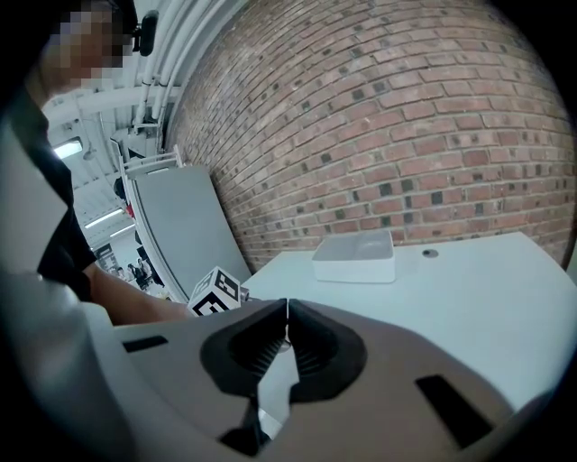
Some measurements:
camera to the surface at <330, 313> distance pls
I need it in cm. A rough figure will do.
8 cm
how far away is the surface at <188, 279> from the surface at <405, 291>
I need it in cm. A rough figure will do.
102 cm
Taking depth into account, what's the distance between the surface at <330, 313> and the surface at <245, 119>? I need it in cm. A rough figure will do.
88 cm
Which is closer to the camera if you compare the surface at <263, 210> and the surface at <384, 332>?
The surface at <384, 332>
